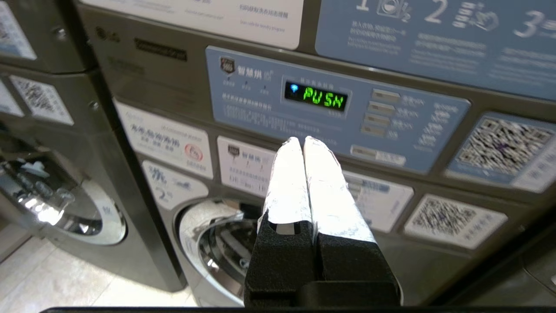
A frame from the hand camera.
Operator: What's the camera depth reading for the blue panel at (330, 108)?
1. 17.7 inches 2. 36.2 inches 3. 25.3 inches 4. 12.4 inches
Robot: 4. 12.4 inches
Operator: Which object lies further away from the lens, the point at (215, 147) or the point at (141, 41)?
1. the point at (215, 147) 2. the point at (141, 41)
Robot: 1. the point at (215, 147)
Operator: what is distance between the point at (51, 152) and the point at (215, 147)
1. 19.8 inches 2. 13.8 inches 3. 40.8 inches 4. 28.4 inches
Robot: 1. 19.8 inches
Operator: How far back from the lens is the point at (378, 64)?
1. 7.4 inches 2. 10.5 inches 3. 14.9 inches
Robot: 2. 10.5 inches
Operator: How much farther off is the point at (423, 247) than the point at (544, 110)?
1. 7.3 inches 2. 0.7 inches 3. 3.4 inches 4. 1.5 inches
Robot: 1. 7.3 inches
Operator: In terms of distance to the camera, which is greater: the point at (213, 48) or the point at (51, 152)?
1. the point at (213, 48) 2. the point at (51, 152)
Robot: 2. the point at (51, 152)
